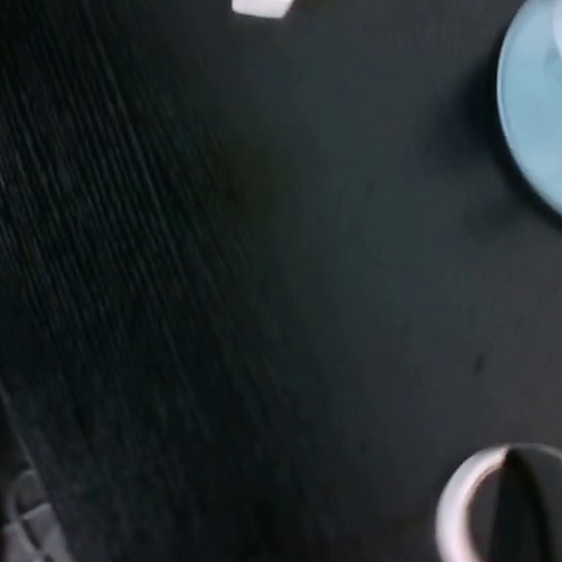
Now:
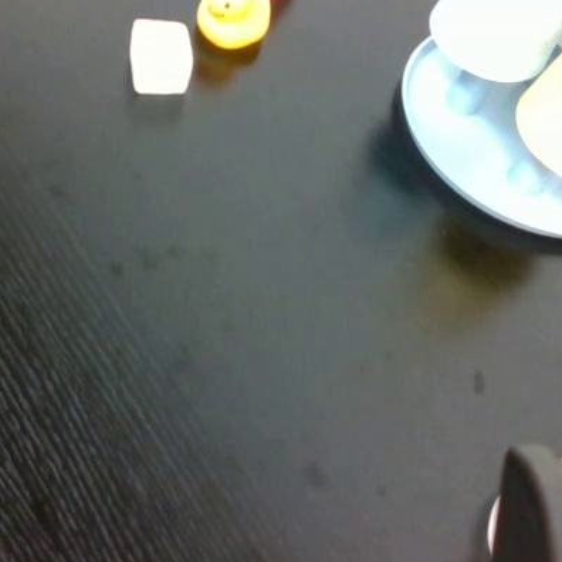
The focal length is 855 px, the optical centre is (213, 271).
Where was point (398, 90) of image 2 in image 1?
[498, 42]
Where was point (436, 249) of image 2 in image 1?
[482, 228]
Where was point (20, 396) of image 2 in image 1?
[78, 314]
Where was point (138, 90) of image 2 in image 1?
[235, 8]
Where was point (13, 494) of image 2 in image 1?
[61, 398]
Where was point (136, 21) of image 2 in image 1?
out of view
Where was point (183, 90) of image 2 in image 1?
[280, 14]
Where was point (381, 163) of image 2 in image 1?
[456, 127]
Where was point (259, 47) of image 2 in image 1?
out of view
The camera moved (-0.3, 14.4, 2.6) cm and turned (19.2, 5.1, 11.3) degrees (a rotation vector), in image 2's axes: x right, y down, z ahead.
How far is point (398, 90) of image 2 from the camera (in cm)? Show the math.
Match in image 1: (498, 42)
Lens distortion: small
With the camera's turn undone = (498, 42) rotated by (-19.2, -5.1, -11.3) degrees = (386, 293)
Disparity in y = 293 - 90 = 203 px
Pixels from centre = 293 - 271 = 22 px
Depth = (focal length × move down - pixels from centre × move ahead) / disparity = (855 × 14.4 - 22 × 2.6) / 203 = (12312 - 57.2) / 203 = 12254.8 / 203 = 60.4 cm
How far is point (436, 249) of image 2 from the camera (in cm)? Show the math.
Match in image 1: (482, 228)
Lens distortion: small
With the camera's turn undone = (482, 228) rotated by (-19.2, -5.1, -11.3) degrees = (422, 471)
Disparity in y = 471 - 249 = 222 px
Pixels from centre = 471 - 271 = 200 px
Depth = (focal length × move down - pixels from centre × move ahead) / disparity = (855 × 14.4 - 200 × 2.6) / 222 = (12312 - 520) / 222 = 11792 / 222 = 53.1 cm
